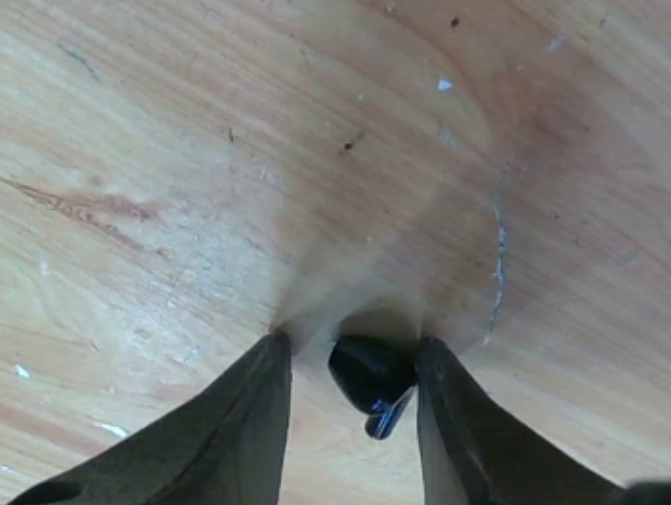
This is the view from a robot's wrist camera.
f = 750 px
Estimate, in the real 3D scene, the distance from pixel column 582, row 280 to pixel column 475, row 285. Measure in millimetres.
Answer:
Around 19 mm.
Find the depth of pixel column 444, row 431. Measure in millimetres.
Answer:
Around 96 mm.
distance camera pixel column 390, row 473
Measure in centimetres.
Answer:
Around 18.2 cm.
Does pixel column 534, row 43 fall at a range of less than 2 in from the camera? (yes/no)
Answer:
No.
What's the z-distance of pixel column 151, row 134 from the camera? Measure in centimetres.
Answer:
Around 11.8 cm.
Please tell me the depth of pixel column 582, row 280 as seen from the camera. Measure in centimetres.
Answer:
Around 13.0 cm.
